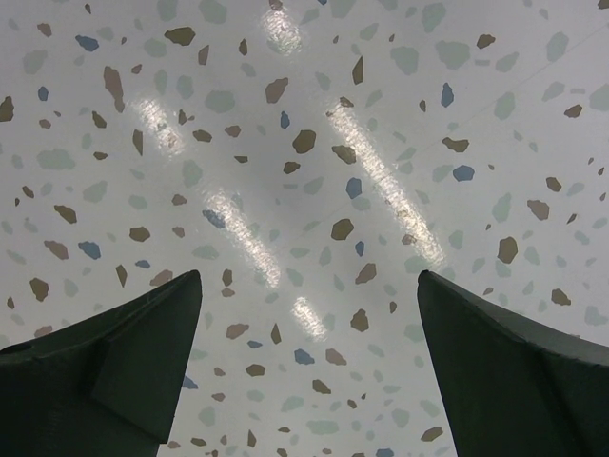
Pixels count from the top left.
Question: Depth to the surface at (188, 142), please.
A) 16.1 centimeters
B) 5.6 centimeters
C) 27.2 centimeters
D) 9.5 centimeters
Answer: C

Question: what is distance of the surface at (293, 347) to the camera
A) 49.9 centimeters
B) 30.9 centimeters
Answer: B

Question: I want to know how far the surface at (513, 28) is from the camera.
A) 13.5 centimeters
B) 25.2 centimeters
C) 7.3 centimeters
D) 3.9 centimeters
Answer: B

Question: Is the gap between the camera and the surface at (368, 413) smaller than 60 centimeters?
A) Yes
B) No
Answer: A

Question: The surface at (319, 284) — depth?
A) 44.5 centimeters
B) 29.6 centimeters
Answer: B

